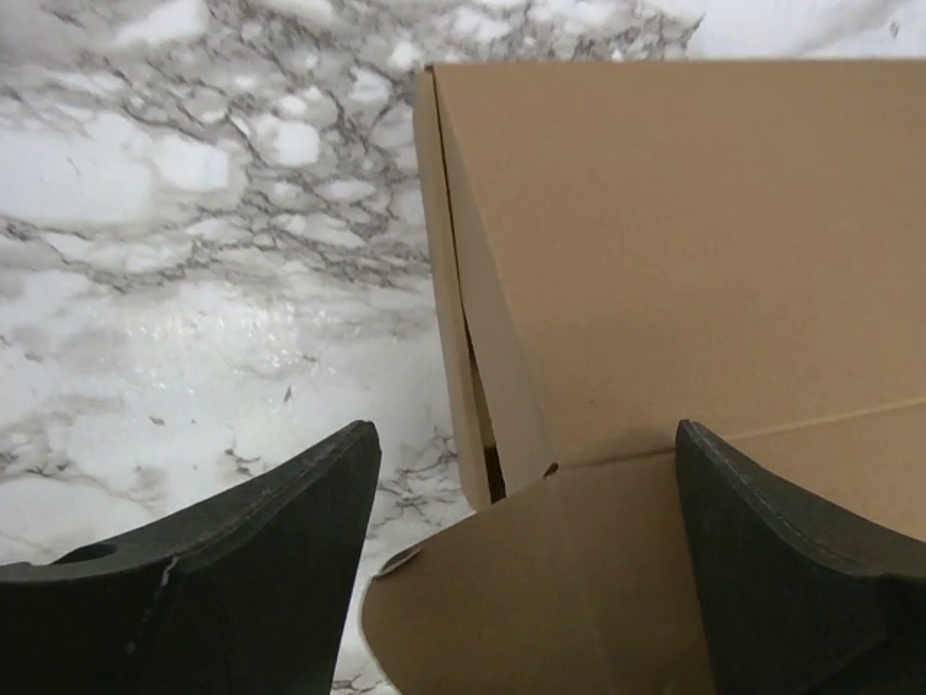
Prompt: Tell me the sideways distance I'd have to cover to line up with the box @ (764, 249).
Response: About 7.7cm right, I think.

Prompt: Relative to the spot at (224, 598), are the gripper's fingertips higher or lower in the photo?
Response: In the photo, the gripper's fingertips appear higher than the spot at (224, 598).

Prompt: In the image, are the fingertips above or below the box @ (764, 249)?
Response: In the image, the fingertips are below the box @ (764, 249).

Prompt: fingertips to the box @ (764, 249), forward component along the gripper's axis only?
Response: Approx. 7.8cm.

